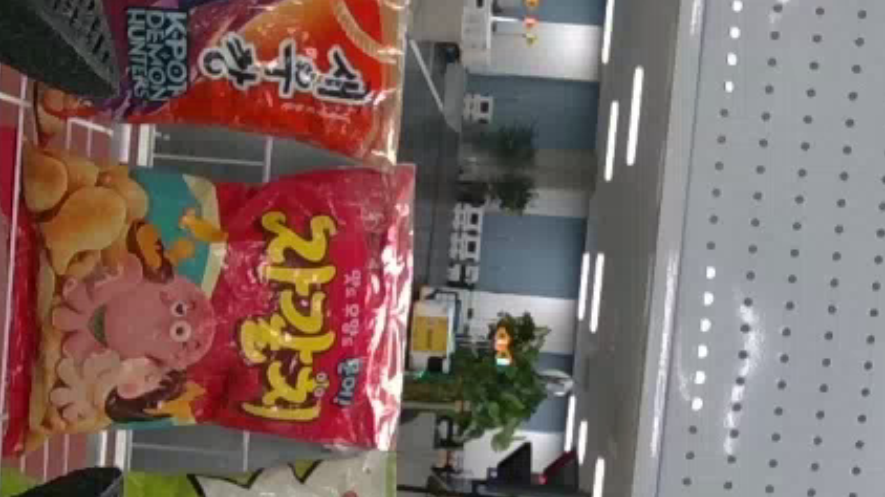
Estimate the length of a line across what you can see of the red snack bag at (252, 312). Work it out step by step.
Real size ≈ 21.5 cm
Endpoints: (13, 298), (404, 322)
Size in pixels = √((404 − 13)² + (322 − 298)²) = 392 px
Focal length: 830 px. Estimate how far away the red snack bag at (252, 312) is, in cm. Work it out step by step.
Depth = focal length × real size / size in pixels = 830 × 21.5 / 392 = 45.5 cm
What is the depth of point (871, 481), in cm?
49.5
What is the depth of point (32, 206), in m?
0.422
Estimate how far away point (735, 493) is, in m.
0.499
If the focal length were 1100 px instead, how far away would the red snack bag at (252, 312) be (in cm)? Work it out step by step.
Depth = focal length × real size / size in pixels = 1100 × 21.5 / 392 = 60.3 cm
